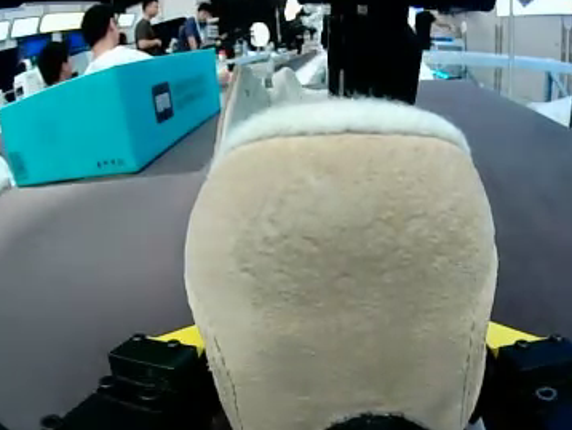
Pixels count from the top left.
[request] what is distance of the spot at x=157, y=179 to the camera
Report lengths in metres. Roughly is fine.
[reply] 0.38
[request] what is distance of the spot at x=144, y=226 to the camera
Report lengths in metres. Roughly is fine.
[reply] 0.28
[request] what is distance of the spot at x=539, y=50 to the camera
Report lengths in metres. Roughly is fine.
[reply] 2.77
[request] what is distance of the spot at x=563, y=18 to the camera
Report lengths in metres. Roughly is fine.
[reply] 2.18
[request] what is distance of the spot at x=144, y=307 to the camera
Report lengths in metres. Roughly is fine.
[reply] 0.19
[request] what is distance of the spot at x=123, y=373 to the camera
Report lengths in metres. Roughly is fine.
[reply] 0.07
